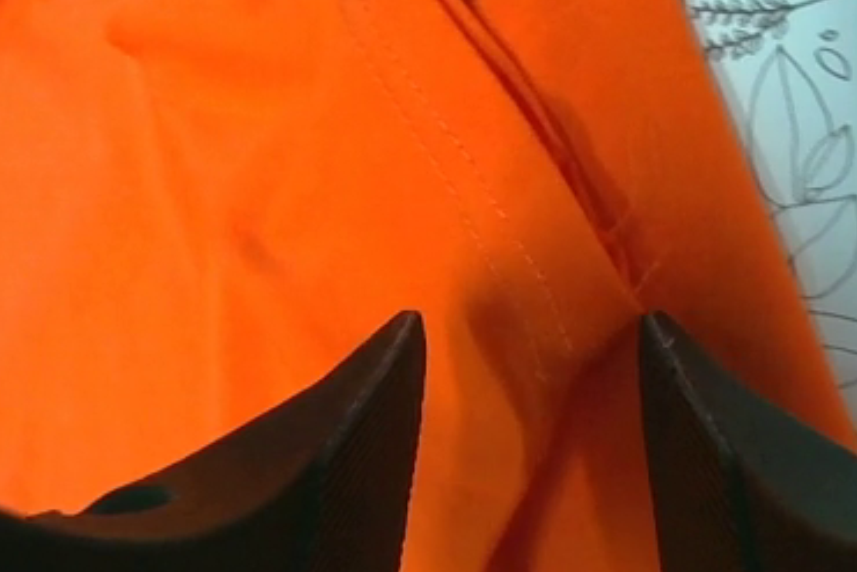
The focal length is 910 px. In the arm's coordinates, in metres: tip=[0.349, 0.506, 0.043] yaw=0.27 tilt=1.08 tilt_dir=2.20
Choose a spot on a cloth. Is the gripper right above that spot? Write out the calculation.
Cloth: at (174, 156)
Where the gripper would land: (555, 329)
Error right in the picture ~ -0.121 m
Error up in the picture ~ 0.042 m
Picture right, in the arm's axes = (cos(yaw), sin(yaw)) = (cos(0.27), sin(0.27)) = (0.964, 0.267)
Picture up, in the arm's axes = (-sin(yaw), cos(yaw)) = (-0.267, 0.964)
Move = error right * picture right + error up * picture up = -0.121 * (0.964, 0.267) + 0.042 * (-0.267, 0.964) = (-0.128, 0.008) m
New position = tip + move = (0.349, 0.506) + (-0.128, 0.008) = (0.221, 0.514) m
Distance to move = sqrt((-0.128)**2 + 0.008**2) = 0.128 m
Lined up (within 0.02 m)? 0.128 >= 0.02, so no
